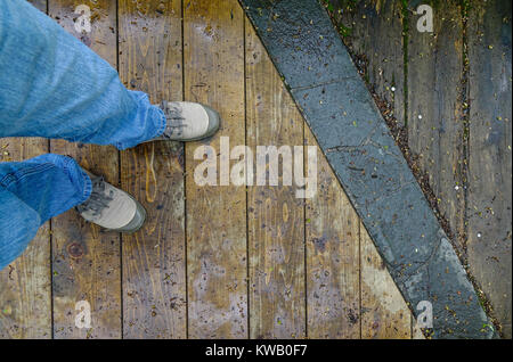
The photo places the sneaker at pixel (112, 207) at a depth of 1.00 m.
The sneaker at pixel (112, 207) is roughly 0.09 m across.
